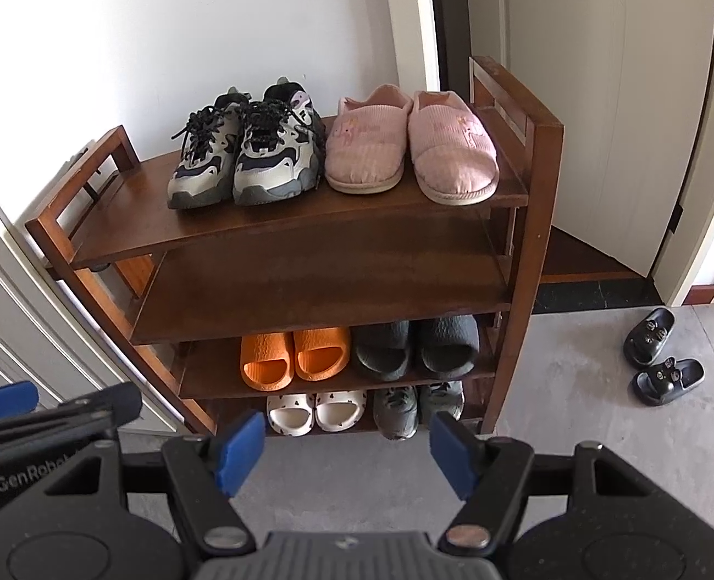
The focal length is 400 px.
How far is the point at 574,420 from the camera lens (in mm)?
915

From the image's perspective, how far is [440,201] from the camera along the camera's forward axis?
0.459 metres

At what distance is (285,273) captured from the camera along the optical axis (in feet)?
2.293

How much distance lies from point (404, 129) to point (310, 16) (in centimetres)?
34.6

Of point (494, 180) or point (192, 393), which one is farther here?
point (192, 393)

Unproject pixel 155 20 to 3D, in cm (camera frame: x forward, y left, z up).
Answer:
(60.4, 38.3, 53.4)

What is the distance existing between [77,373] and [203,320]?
417mm

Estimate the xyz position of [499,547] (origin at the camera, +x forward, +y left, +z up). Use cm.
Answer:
(5.3, -2.3, -4.0)

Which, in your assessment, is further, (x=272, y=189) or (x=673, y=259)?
(x=673, y=259)

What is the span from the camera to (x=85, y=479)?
6.8 centimetres

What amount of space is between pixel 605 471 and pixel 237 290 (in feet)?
2.200

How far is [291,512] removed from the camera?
2.847 feet

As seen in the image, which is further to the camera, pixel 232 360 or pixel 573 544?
pixel 232 360

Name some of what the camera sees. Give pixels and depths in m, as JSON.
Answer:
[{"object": "shoe rack", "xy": [257, 279], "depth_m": 0.700}]

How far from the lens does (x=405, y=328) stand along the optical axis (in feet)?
2.500

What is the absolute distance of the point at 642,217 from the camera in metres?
1.095

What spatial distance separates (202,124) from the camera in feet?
1.753

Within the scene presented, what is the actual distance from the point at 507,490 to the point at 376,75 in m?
0.790
